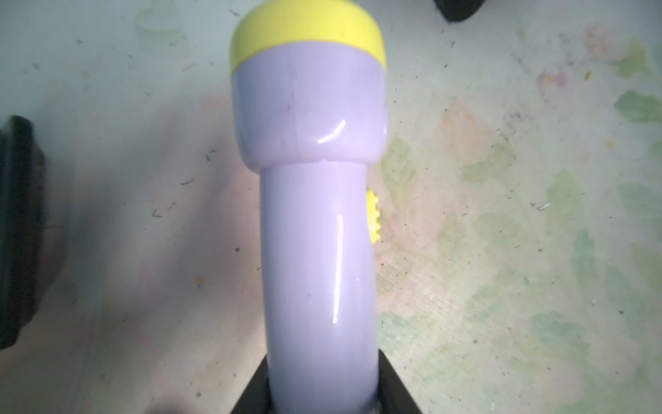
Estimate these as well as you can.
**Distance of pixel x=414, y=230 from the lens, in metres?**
Around 0.177 m.

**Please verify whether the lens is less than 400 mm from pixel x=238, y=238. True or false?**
True.

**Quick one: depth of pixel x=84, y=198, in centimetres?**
Around 16.2 cm.

